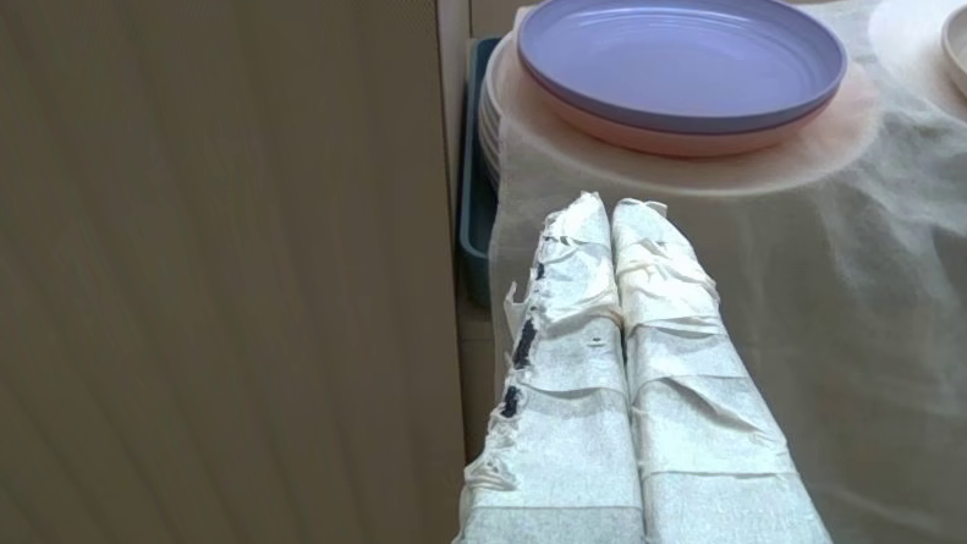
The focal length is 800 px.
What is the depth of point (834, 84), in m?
0.44
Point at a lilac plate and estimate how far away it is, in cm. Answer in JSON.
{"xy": [674, 55], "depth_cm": 50.2}
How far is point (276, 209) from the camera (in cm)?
35.2
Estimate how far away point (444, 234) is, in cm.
36.6
